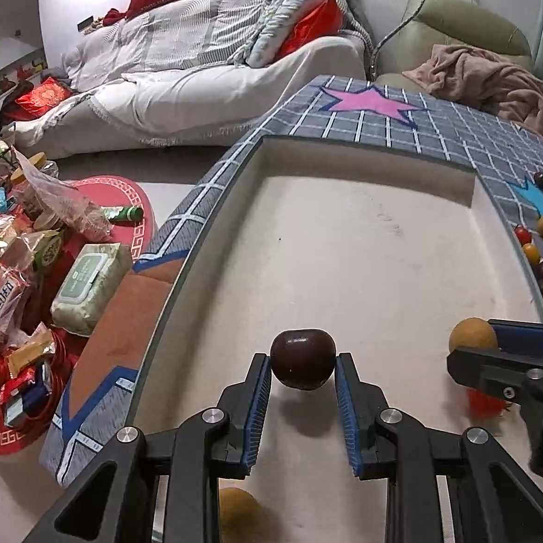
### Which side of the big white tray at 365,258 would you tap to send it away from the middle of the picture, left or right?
Left.

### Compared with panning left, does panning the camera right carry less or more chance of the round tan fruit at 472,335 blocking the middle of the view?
More.

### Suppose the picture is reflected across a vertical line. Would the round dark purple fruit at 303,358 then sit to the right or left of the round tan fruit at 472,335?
Right.

